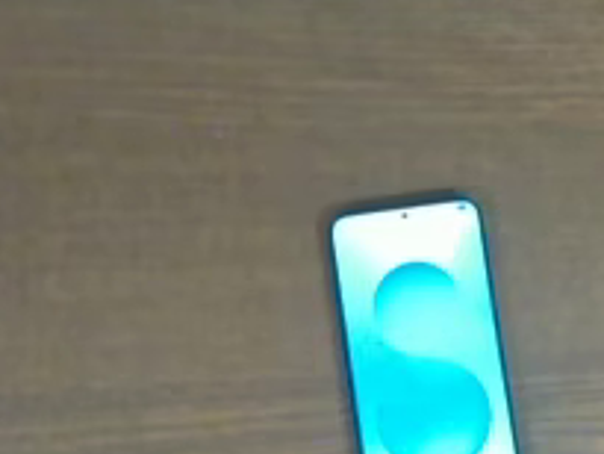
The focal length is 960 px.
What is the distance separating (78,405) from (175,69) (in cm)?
16.8

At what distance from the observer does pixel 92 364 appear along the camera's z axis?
471mm

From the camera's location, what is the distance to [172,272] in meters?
0.476

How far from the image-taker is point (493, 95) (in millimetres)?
484

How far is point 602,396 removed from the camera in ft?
1.512

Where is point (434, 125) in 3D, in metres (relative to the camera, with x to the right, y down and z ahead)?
(0.068, -0.051, 0.483)

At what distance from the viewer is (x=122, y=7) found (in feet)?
1.626

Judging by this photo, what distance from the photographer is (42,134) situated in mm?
487

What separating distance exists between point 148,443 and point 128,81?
0.176 meters

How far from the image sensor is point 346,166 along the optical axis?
48.1 cm

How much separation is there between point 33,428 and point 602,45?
1.110 feet

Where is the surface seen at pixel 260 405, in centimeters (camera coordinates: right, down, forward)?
(-1.8, 8.5, 46.6)

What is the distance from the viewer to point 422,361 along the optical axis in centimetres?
45.8

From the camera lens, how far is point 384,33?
49.0 cm

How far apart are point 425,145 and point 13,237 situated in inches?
7.98

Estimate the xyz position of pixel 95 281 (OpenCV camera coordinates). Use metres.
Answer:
(-0.096, 0.026, 0.477)

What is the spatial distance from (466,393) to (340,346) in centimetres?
6.6

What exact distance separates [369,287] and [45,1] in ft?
0.697
